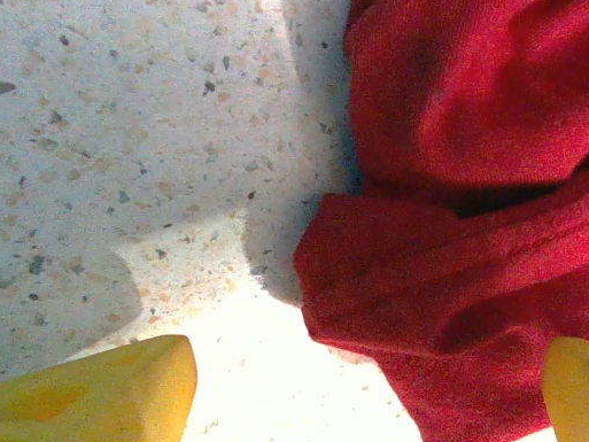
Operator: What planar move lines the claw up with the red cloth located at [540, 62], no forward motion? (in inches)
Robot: 1.7in to the right; 2.0in up
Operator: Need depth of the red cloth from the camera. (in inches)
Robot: Approximately 4.5in
